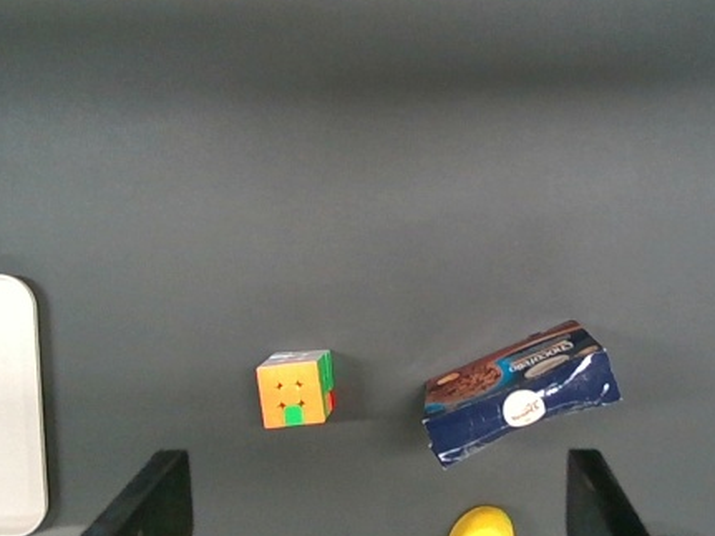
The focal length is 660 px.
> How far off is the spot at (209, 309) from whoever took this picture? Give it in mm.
approx. 646 millimeters
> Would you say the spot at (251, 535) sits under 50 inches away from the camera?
yes
